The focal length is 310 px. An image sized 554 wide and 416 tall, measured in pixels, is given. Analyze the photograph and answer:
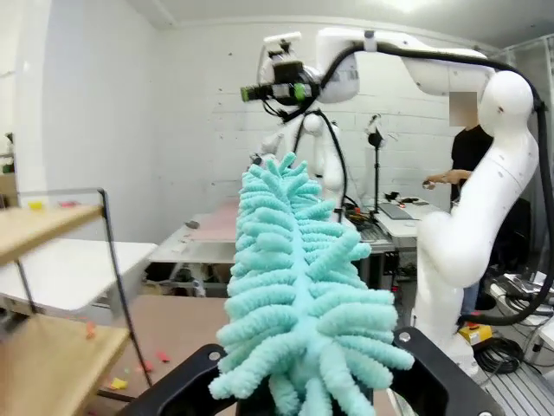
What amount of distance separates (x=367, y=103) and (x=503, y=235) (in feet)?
6.278

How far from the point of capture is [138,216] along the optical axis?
274.2cm

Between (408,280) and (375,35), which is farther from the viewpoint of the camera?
(408,280)

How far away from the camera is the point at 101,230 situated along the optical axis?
2.046 metres

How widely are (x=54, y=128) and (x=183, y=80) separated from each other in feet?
6.086

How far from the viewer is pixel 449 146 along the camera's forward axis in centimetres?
322.1

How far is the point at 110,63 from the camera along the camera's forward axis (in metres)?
1.982

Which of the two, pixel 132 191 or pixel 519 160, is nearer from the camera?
pixel 519 160

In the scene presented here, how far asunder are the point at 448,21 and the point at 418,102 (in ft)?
3.441

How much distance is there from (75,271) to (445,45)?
13.174 feet

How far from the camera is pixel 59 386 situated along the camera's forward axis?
0.257 meters

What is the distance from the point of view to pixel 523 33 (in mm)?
2318

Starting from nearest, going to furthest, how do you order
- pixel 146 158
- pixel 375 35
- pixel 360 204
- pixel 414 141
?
pixel 375 35
pixel 360 204
pixel 146 158
pixel 414 141

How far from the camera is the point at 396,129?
3.174m

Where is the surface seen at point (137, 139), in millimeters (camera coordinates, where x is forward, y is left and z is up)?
(2650, 1376, 795)

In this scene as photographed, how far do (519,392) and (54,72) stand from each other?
2462 mm

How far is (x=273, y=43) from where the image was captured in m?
0.525

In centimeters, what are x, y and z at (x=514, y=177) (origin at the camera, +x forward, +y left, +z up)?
(46.7, -43.0, 8.7)

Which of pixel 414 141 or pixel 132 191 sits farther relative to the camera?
pixel 414 141

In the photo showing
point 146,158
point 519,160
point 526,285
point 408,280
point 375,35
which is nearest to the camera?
point 519,160

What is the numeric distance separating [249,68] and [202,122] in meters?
0.765

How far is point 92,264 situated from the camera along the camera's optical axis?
103.6cm

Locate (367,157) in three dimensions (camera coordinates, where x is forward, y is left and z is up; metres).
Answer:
(3.199, -0.894, 0.708)
